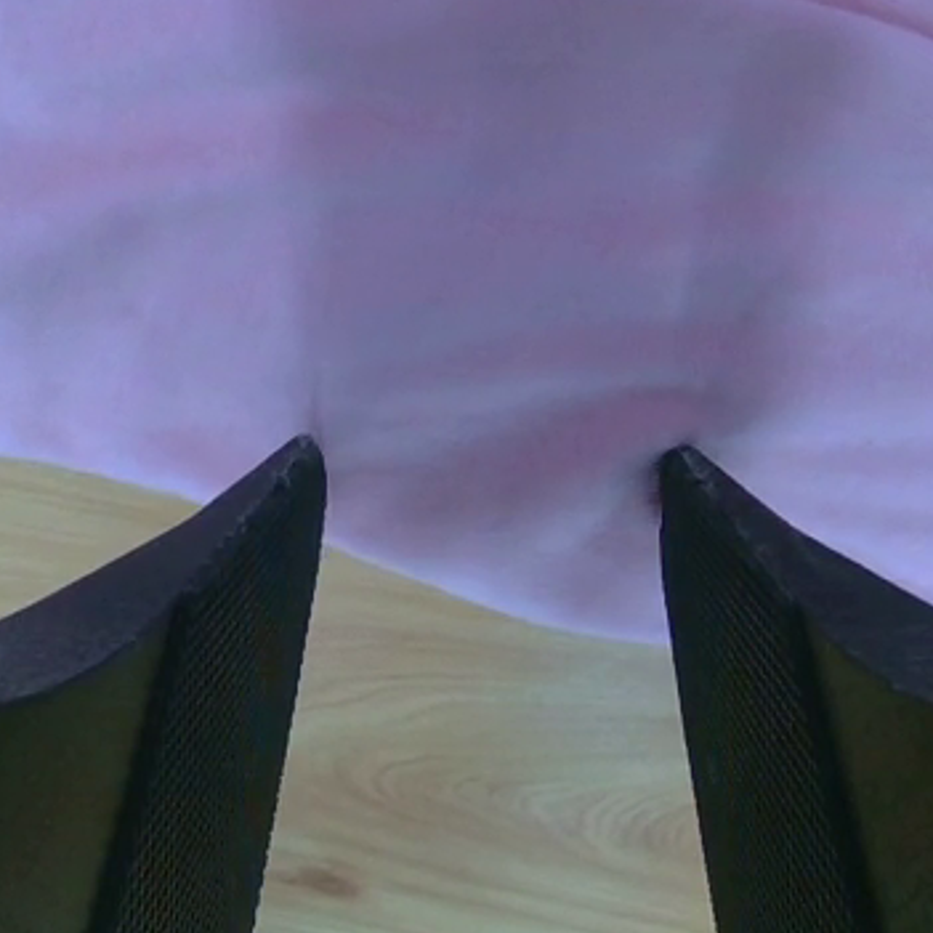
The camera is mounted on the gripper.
Q1. Is my end effector aligned on the pink cloth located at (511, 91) inside 3.5 cm? (yes/no)
A1. No.

